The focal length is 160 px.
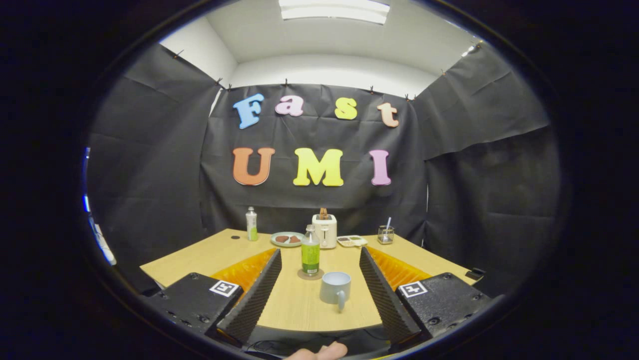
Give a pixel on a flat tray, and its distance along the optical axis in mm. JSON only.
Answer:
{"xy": [351, 241], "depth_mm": 832}

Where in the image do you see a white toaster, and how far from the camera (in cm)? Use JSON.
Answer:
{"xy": [324, 230], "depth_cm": 74.9}

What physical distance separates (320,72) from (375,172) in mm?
1184

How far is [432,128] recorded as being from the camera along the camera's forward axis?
1023 mm

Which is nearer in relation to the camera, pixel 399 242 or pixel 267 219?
pixel 399 242

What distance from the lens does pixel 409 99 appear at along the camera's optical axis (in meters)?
1.22

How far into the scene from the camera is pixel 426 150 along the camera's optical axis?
1.13m

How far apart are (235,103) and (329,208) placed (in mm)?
1265

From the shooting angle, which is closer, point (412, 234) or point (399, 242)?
point (399, 242)

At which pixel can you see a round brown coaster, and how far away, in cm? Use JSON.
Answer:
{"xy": [310, 274], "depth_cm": 47.0}

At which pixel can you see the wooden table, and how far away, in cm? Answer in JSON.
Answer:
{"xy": [209, 255], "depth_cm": 48.5}

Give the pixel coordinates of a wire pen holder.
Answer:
(385, 234)

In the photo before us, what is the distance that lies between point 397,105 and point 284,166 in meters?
1.19

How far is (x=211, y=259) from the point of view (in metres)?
0.46

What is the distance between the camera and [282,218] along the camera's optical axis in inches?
41.06

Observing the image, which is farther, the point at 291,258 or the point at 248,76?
the point at 248,76

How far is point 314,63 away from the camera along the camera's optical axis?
1.16 meters

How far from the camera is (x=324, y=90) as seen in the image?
3.841 feet

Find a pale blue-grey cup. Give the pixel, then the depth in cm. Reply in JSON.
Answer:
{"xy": [335, 288], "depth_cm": 30.8}

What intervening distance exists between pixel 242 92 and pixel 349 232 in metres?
1.61

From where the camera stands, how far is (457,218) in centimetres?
79.3

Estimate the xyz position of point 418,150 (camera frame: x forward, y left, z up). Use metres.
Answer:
(1.169, -0.801, 0.316)

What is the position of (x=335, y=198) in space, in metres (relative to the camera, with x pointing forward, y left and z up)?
(1.100, -0.080, -0.121)
